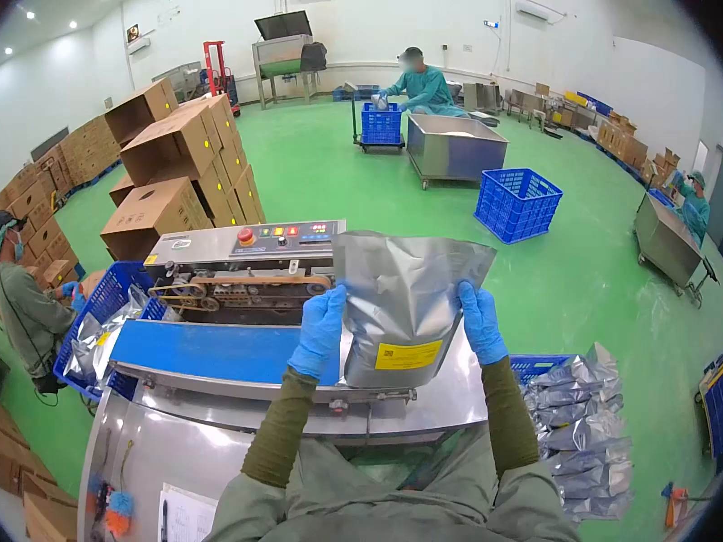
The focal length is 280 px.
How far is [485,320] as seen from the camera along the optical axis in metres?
0.386

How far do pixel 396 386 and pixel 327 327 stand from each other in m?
0.222

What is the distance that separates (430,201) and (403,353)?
2.256 meters

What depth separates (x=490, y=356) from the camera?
389 mm

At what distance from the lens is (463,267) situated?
1.236 feet

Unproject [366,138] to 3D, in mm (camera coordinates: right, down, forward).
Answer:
(80, -1647, 3185)

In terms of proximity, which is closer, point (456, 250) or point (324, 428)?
point (456, 250)

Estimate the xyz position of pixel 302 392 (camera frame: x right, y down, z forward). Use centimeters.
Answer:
(-8.1, 16.9, 35.3)

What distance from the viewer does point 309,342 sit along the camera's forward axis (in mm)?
368

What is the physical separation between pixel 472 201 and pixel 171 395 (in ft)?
7.532

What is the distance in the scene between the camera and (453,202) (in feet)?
7.315

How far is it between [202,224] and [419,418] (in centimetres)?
114.6

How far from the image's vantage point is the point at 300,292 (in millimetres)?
595

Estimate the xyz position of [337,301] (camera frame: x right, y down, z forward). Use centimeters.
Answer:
(-3.2, 4.0, 37.0)

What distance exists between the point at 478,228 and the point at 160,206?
202.2 centimetres

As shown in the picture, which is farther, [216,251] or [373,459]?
[373,459]

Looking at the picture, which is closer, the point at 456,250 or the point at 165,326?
the point at 456,250

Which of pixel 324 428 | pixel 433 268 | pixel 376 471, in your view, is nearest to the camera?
pixel 433 268

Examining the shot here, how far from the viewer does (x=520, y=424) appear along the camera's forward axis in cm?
33.0

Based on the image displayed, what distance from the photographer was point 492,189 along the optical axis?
183.9 centimetres

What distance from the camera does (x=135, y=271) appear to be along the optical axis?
3.138 ft

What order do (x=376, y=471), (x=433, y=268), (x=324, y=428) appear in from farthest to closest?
1. (x=376, y=471)
2. (x=324, y=428)
3. (x=433, y=268)

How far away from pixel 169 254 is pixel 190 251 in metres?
0.070
